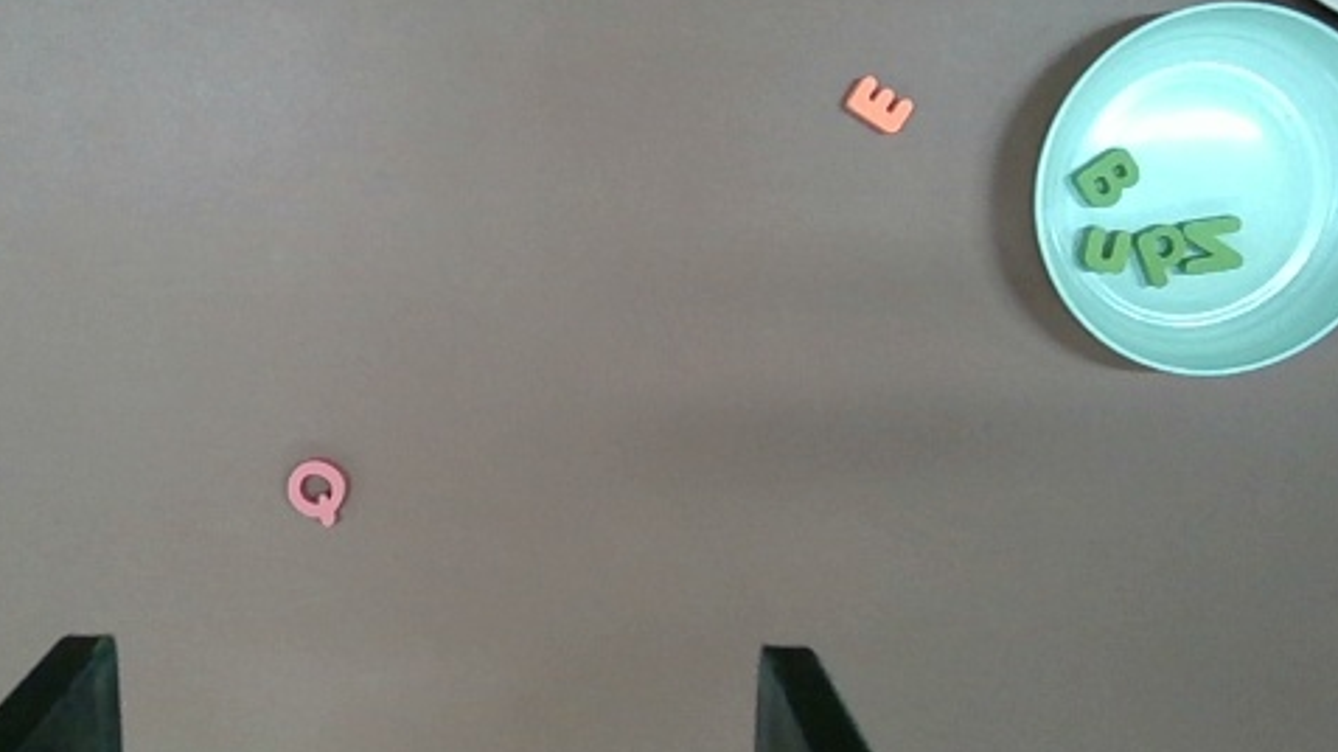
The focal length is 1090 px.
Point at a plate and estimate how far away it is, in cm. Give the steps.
Location: (1244, 113)
Opposite edges: (1215, 4), (1215, 374)
Span in the image = 374 - 4 = 370 px
Real span ≈ 19.8 cm
Depth = focal length · real span / span in the image = 1090 · 19.8 / 370 = 58.3 cm
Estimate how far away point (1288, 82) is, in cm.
58.1
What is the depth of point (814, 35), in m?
0.59
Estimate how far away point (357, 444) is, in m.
0.62
